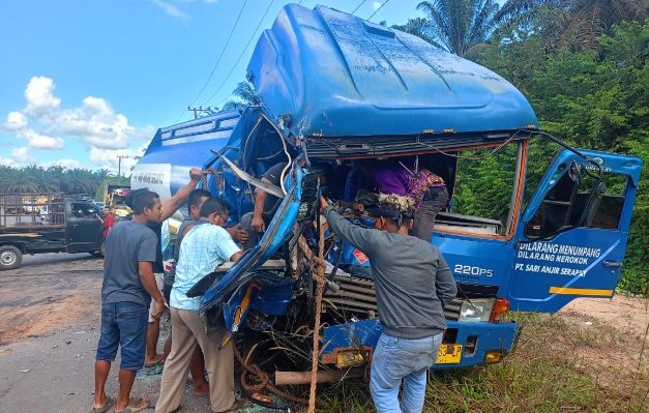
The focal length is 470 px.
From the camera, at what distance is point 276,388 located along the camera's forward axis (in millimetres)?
3727

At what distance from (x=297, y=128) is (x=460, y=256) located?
56.8 inches

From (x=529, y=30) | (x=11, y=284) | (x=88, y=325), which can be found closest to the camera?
(x=88, y=325)

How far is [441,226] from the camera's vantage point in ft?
11.6

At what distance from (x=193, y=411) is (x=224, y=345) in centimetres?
72

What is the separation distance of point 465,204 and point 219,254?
231 inches

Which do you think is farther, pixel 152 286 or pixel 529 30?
pixel 529 30

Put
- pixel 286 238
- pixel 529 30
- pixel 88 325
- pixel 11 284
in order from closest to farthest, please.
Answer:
1. pixel 286 238
2. pixel 88 325
3. pixel 11 284
4. pixel 529 30

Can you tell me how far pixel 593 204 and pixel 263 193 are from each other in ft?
7.65

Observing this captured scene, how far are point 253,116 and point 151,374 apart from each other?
2544mm

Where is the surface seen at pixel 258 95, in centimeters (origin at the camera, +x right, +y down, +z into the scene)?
(-56, -93, 394)

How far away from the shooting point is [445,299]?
111 inches

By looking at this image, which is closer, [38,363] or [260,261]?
[260,261]

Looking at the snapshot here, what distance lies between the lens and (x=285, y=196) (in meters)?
2.94

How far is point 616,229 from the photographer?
11.6 feet

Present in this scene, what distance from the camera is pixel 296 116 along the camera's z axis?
3047 millimetres

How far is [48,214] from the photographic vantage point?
1216 cm

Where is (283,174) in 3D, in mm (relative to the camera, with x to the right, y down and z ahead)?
(-264, -205, 2986)

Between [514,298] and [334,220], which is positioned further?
[514,298]

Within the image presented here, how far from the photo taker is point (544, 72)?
11992 millimetres

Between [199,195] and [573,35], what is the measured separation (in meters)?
13.7

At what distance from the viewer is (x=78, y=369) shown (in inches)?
176

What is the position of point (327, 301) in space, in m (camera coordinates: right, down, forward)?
(0.02, 0.63, 3.12)
